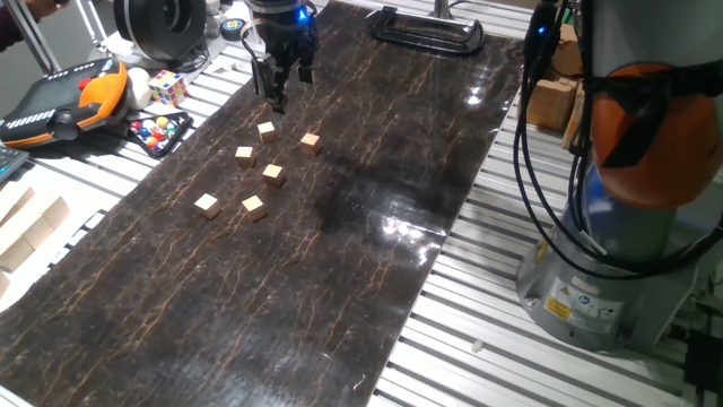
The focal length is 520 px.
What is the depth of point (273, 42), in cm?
73.0
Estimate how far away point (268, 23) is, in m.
0.710
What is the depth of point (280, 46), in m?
0.745
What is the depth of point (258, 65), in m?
0.729
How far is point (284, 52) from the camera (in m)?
0.757
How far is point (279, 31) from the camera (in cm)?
71.6
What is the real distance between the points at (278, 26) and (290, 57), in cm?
5.9
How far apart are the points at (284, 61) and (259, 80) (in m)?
0.048
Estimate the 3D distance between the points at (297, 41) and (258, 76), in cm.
8.5
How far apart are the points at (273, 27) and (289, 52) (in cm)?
5.0
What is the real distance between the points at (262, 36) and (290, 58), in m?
0.052
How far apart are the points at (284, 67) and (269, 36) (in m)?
0.051
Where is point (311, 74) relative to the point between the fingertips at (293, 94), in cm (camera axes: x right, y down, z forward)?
2.8, -3.5, 1.0
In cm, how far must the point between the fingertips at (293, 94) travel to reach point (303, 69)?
4.7
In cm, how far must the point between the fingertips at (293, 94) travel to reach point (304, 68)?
4.8
